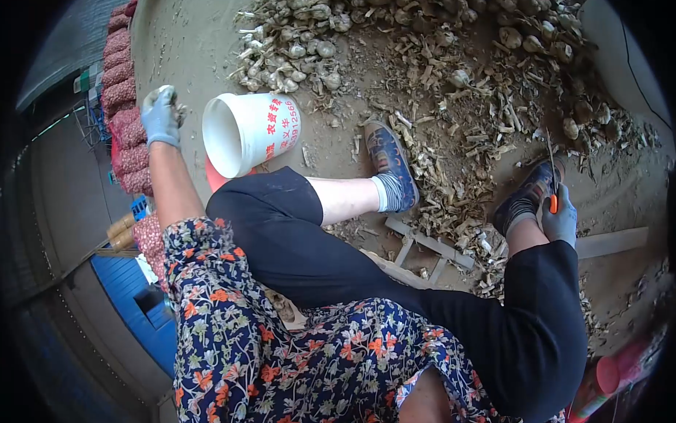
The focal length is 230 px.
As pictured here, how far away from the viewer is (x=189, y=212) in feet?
0.90

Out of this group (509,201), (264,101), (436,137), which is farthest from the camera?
(264,101)

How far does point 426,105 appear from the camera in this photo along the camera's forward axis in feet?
1.47

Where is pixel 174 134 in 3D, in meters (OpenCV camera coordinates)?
(-0.266, -0.130, 0.281)

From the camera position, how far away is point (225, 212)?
34.2 cm

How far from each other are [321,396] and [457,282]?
596mm

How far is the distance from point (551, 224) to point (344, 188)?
0.41m

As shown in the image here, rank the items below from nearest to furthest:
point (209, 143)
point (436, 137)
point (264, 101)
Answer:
point (436, 137)
point (264, 101)
point (209, 143)

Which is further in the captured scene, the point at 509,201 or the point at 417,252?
the point at 417,252

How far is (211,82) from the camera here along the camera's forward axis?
846 millimetres

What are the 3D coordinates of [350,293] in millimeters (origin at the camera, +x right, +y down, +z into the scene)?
(22, 145, 381)

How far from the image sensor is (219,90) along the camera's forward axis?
0.83m

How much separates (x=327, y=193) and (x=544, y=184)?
1.524 feet

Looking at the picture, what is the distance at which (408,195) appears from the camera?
1.711ft

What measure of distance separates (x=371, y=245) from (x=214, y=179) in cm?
78.5

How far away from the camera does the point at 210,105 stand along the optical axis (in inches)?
21.66

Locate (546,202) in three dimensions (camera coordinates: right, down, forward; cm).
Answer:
(37.7, -2.2, 27.6)

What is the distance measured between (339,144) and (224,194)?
0.38 meters

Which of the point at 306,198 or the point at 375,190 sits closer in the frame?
the point at 306,198

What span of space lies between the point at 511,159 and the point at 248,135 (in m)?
0.63

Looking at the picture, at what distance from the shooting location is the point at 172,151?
26.8 cm

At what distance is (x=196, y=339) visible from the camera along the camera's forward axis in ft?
0.50
